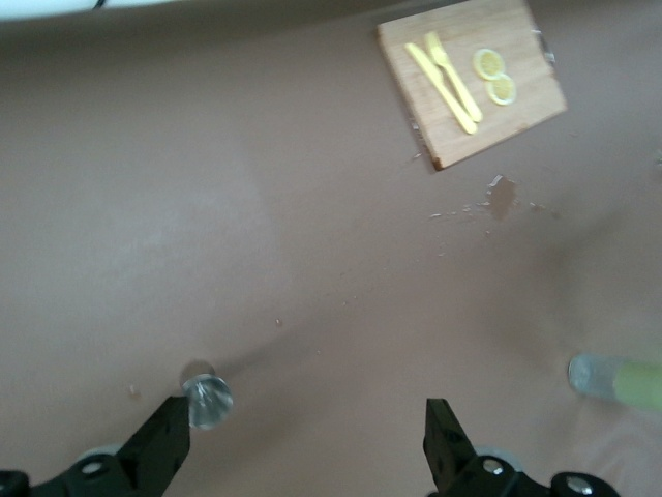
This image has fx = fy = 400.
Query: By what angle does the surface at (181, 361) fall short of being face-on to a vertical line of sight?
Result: 0°
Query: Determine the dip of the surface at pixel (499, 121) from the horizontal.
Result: 1°
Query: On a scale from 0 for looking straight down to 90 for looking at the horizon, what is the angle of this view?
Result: 22°
